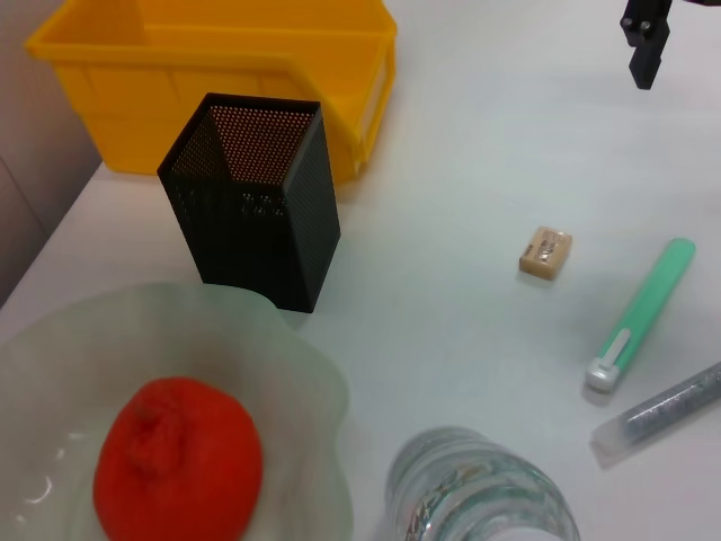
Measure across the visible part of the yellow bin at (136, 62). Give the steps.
Actual span ≈ 23.0 cm
Opposite edges: (65, 90), (390, 90)
Apparent span = 390 - 65 = 325 px
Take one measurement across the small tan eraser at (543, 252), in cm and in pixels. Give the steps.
Actual span ≈ 2.4 cm
Opposite edges: (527, 246), (564, 260)
Apparent span = √((564 - 527)² + (260 - 246)²) = 40 px
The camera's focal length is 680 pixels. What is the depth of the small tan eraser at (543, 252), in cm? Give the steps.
Depth = focal length × actual span / apparent span = 680 × 2.4 / 40 = 40.8 cm
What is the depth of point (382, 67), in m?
0.506
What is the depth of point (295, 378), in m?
0.346
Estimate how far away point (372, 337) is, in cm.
41.4
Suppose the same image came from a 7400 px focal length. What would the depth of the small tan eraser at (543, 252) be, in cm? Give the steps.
Depth = focal length × actual span / apparent span = 7400 × 2.4 / 40 = 444.0 cm
